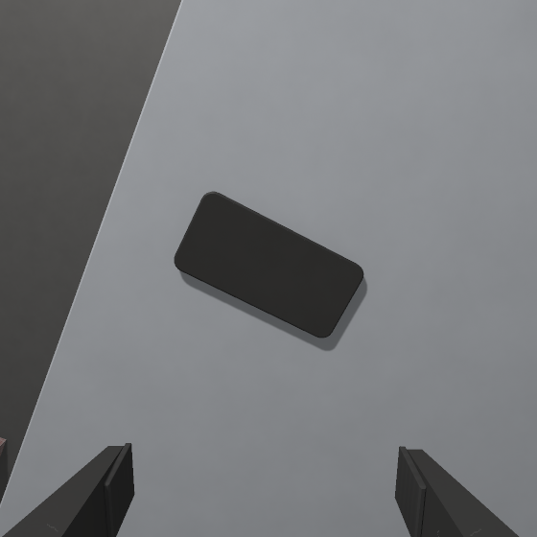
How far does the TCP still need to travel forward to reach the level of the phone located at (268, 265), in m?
0.254
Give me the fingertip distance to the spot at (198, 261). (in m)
0.261
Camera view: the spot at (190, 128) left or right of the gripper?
left
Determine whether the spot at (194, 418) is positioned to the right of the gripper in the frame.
No.
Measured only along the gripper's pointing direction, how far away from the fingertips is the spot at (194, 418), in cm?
26.3
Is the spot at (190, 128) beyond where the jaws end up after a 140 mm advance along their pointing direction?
Yes.
